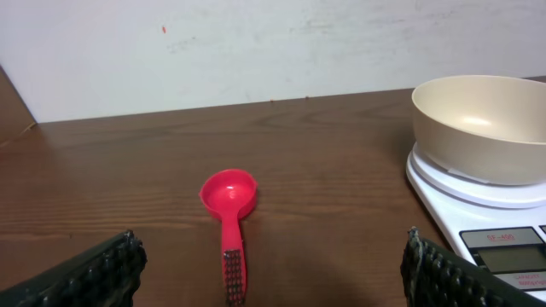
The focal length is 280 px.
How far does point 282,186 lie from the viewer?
1.189 ft

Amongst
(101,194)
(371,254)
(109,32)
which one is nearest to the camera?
(371,254)

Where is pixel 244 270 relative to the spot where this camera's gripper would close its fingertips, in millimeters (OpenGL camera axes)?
(-28, -74, -158)

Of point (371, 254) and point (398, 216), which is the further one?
point (398, 216)

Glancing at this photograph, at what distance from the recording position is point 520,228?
0.816 feet

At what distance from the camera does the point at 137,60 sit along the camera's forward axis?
1.785 ft

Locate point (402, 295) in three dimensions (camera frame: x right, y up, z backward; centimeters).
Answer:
(10.6, -11.9, -23.1)

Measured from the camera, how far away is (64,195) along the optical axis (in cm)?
38.6

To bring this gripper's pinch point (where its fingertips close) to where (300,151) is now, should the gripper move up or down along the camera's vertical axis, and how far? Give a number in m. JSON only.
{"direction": "up", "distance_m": 0.037}

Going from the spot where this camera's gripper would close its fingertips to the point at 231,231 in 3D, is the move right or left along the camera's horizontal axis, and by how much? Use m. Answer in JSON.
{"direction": "left", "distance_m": 0.044}

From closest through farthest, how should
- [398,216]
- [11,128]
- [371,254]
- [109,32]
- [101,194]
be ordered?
1. [371,254]
2. [398,216]
3. [101,194]
4. [109,32]
5. [11,128]

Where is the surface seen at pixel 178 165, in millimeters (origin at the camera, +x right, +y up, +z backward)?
(-148, -18, -423)

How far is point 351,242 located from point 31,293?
0.863 ft

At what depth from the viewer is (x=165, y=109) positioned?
0.605 meters

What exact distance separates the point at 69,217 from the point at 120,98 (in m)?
0.319

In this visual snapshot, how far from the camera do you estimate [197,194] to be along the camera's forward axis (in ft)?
1.190

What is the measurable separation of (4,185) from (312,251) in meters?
0.476

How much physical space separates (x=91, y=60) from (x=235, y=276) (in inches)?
20.86

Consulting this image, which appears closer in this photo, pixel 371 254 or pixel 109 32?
pixel 371 254

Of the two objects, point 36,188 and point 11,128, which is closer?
point 36,188

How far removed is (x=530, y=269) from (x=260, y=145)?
1.122ft

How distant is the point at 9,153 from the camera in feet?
1.654

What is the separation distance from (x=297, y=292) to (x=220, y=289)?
2.73 inches

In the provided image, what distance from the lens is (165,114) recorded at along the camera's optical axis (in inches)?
23.20

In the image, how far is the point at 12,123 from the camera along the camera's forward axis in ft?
1.850

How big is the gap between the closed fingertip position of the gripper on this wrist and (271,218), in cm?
22.5

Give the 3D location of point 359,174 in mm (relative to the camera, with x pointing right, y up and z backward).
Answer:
(112, -27, -369)
